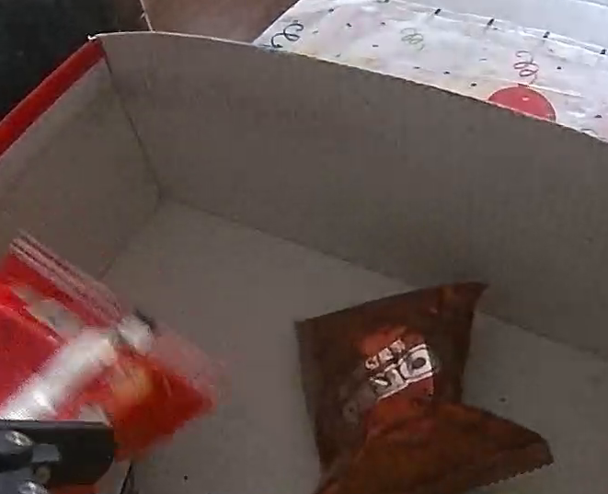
(1) how far is it the surface at [272, 207] to the surface at [490, 266]
Give it in m.
Solution: 0.10 meters
(2) What's the z-distance of the surface at [272, 207] from the camera, in m?
Solution: 0.31 meters
(3) Tell me the distance from the viewpoint to the surface at [206, 281]. Give it in m.
Solution: 0.32 meters
(4) Hey, which is nearer the camera, the surface at [68, 127] or the surface at [338, 489]?
Solution: The surface at [338, 489]
(5) how far is it the surface at [545, 188] to the surface at [206, 281]
Give it in m.
Solution: 0.17 meters
(6) the camera and the surface at [173, 128] less than 0.2 meters apart?
Solution: No
(7) What's the length of the vector from the surface at [338, 489] to the surface at [68, 127], in m?
Solution: 0.19 meters
(8) How far off is the surface at [490, 266] from whoever took this picture, in m?
Solution: 0.26 meters
